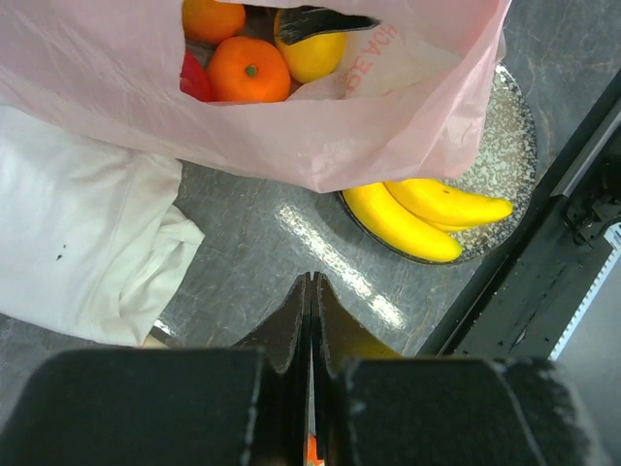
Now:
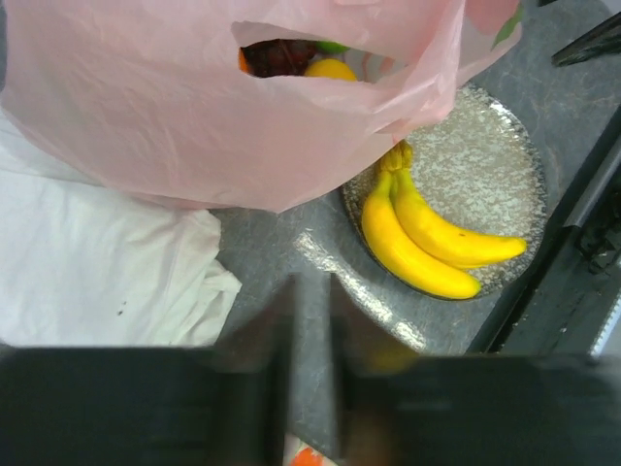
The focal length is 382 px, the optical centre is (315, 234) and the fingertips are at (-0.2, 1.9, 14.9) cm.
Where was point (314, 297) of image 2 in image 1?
[285, 254]
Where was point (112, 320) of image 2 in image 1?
[49, 265]
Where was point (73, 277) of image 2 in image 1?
[5, 215]
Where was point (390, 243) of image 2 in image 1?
[368, 197]
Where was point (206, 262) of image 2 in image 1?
[162, 207]
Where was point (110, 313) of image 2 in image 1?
[47, 256]
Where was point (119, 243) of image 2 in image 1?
[61, 179]
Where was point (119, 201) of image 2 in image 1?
[63, 132]
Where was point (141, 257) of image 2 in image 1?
[86, 197]
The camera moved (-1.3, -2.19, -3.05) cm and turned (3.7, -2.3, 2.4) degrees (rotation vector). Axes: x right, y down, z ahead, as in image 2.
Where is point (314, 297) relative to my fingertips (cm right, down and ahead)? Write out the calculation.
Same point in image 1: (285, 254)
Lens distortion: small
Corrected for the turn = (285, 254) rotated by (-3.7, 2.3, -2.4) degrees = (302, 280)
Parallax in y = 280 − 297 = -17 px
Pixels from centre = 280 − 234 = 46 px
Depth = (focal length × move down − pixels from centre × move ahead) ÷ parallax = (382 × (-2.19) − 46 × (-3.05)) ÷ (-17) = (-836.58 − (-140.3)) ÷ (-17) = -696.28 ÷ (-17) = 41.0 cm
Right of the camera = (x − centre x) × depth ÷ focal length = (314 − 315) × 41.0 ÷ 382 = -0.1 cm
Down from the camera = (y − centre y) × depth ÷ focal length = (297 − 234) × 41.0 ÷ 382 = 6.8 cm
Offset = (right, down, depth) − fingertips = (-0.1, 6.8, 41.0) − (-0.2, 1.9, 14.9) = (0.1, 4.9, 26.1) cm
Would the fingertips close on that exact spot? no
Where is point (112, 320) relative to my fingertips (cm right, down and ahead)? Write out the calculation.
Same point in image 1: (49, 265)
Lens distortion: small
Corrected for the turn = (49, 265) rotated by (-3.7, 2.3, -2.4) degrees = (71, 299)
Parallax in x = 71 − 112 = -41 px
Pixels from centre = 71 − 315 = -244 px
Depth = (focal length × move right − pixels from centre × move ahead) ÷ parallax = (382 × (-1.3) − (-244) × (-3.05)) ÷ (-41) = (-496.6 − 744.2) ÷ (-41) = -1240.8 ÷ (-41) = 30.3 cm
Right of the camera ≈ -16.4 cm
Down from the camera ≈ 6.9 cm
Offset = (right, down, depth) − fingertips = (-16.4, 6.9, 30.3) − (-0.2, 1.9, 14.9) = (-16.2, 5.0, 15.4) cm
Would the fingertips close on that exact spot? no
